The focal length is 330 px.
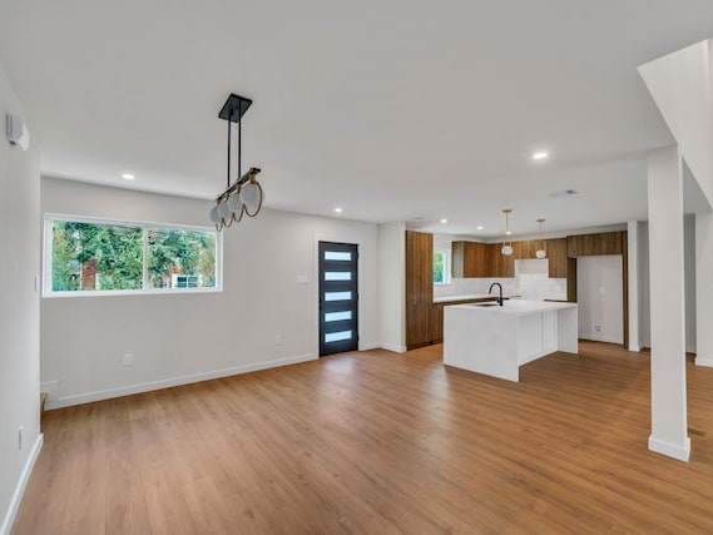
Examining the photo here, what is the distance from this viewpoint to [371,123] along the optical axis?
2.17 meters

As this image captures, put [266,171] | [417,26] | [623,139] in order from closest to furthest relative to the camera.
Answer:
[417,26], [623,139], [266,171]

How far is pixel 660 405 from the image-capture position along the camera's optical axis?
2.56 meters

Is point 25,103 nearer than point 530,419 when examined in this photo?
Yes

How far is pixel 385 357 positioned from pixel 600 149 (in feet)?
13.7

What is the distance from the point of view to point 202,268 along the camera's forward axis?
4495 mm

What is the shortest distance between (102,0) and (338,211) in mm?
4000

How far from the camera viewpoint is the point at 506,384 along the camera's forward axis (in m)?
4.22

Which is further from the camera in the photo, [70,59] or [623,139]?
[623,139]

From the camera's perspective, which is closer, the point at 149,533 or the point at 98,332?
the point at 149,533

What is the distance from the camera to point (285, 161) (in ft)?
9.47

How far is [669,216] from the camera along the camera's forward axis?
2.50 meters

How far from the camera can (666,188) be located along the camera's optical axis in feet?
8.28

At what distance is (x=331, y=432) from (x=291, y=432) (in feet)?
1.18

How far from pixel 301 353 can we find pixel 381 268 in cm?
223

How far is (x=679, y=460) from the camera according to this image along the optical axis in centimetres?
247

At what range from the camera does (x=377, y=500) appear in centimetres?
206

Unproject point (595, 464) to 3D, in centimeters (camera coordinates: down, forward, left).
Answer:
(145, 243, -176)

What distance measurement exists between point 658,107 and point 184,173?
3.69 metres

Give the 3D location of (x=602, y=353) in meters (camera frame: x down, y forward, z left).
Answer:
(1.52, 5.81, -4.31)

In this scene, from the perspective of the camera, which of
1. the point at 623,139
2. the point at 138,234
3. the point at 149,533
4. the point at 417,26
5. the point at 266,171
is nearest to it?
the point at 417,26

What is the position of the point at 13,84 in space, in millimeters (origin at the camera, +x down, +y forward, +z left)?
(-963, 1735, 1808)

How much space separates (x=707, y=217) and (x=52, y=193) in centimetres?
864
